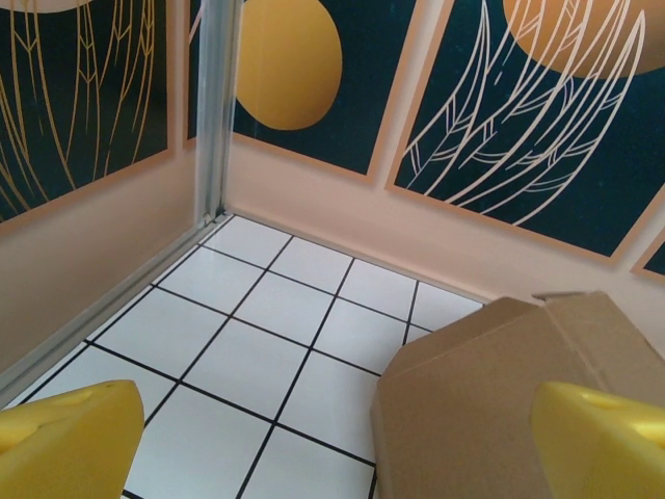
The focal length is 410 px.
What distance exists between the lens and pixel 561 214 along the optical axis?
54.0 centimetres

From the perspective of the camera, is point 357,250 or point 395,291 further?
point 357,250

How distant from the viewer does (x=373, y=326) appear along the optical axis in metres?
0.506

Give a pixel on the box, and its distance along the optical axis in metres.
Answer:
[499,405], 0.268 metres

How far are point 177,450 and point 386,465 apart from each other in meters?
0.172

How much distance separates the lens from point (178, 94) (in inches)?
20.59

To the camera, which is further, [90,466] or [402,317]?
[402,317]

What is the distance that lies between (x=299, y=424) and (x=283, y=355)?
8.2cm

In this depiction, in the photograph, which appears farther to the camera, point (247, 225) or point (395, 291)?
point (247, 225)

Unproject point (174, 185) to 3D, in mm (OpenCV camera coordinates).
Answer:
(-222, -94, 580)

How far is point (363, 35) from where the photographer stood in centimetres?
50.8

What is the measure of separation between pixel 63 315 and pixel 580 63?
2.040 feet

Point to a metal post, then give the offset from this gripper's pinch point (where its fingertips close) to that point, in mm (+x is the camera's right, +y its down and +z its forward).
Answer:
(214,104), offset (-166, -243, 486)

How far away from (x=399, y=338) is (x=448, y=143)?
0.856 ft

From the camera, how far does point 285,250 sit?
23.55 inches

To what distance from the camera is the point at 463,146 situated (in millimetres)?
536

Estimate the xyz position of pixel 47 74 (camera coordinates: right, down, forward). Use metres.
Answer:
(-0.242, -0.151, 0.347)

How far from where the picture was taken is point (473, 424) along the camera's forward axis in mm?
274

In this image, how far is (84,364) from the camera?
38.2cm
